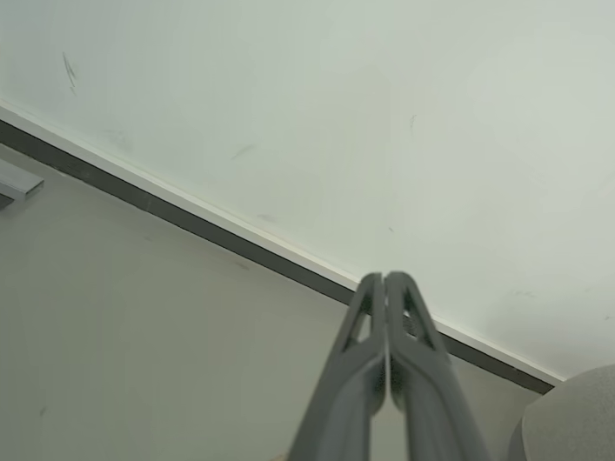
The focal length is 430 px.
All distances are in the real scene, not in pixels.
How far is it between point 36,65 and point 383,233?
1.913ft

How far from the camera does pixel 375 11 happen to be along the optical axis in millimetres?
558

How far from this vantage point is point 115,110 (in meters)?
0.702

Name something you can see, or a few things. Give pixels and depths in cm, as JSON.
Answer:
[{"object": "white wall", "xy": [513, 94], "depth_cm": 57.5}]

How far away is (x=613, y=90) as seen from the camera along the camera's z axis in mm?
542

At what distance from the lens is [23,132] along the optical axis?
73.7cm

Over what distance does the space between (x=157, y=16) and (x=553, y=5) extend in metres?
0.523

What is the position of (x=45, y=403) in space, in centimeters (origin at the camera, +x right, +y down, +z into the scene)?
(-29.1, 19.4, 50.8)

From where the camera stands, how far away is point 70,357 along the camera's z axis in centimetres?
55.8

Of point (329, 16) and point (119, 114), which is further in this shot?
point (119, 114)

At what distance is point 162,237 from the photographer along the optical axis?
76.6cm

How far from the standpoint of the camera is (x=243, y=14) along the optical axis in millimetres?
593

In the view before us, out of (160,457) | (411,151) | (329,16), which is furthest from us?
(411,151)

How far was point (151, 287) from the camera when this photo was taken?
0.684 meters

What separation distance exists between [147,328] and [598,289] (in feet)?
2.548

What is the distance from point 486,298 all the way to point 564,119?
14.18 inches

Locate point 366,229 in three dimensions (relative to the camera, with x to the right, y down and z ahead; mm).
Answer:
(106, -3, 741)

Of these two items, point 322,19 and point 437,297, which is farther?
point 437,297
